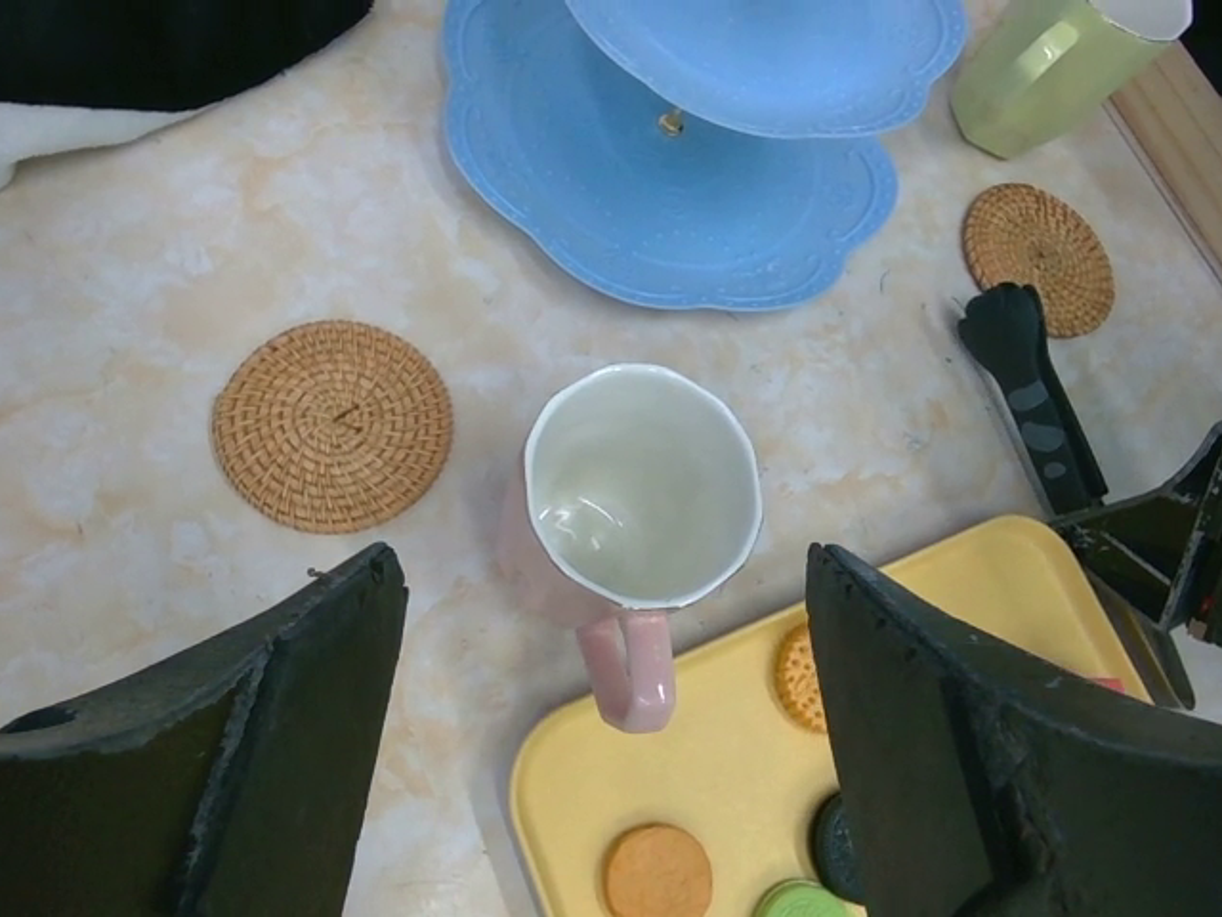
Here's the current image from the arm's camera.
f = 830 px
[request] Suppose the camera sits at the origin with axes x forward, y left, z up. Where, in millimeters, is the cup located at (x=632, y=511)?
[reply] [366, -13, -23]
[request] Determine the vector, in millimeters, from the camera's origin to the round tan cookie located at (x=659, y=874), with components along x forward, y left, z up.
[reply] [324, -22, -164]
